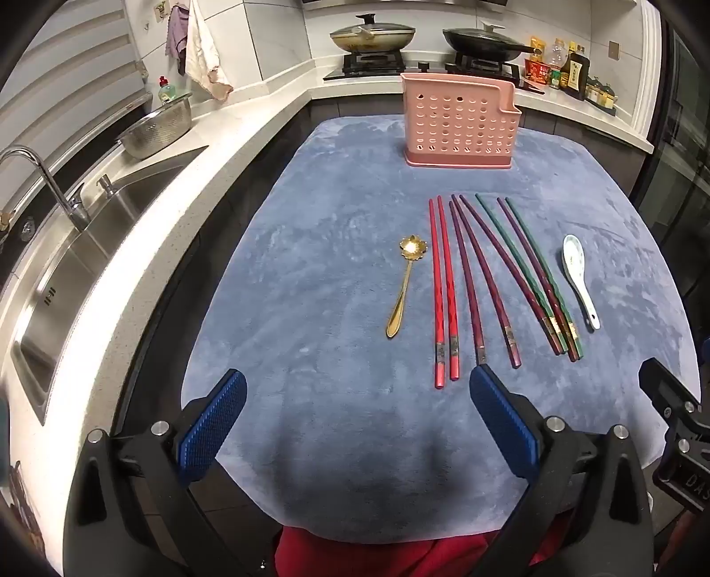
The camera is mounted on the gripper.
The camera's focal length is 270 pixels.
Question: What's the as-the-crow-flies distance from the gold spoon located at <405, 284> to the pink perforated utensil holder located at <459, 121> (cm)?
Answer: 26.3 cm

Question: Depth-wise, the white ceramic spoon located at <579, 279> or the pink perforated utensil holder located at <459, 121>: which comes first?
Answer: The white ceramic spoon

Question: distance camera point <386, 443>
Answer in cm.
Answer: 18.8 cm

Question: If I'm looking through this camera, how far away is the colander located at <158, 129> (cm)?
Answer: 49.8 cm

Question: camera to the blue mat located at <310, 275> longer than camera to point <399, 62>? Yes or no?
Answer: No

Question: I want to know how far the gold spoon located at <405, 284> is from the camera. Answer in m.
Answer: 0.271 m

